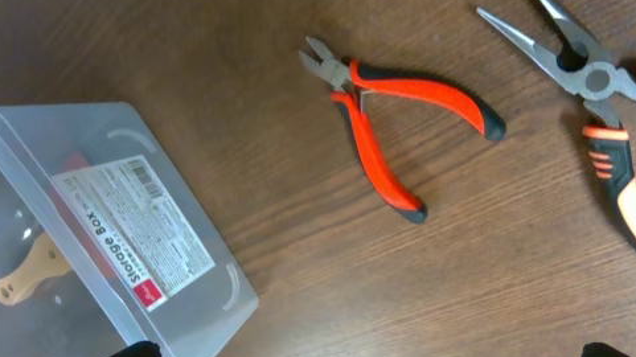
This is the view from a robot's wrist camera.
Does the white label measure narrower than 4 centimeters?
Nope.
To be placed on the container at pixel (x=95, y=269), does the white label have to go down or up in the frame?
Down.
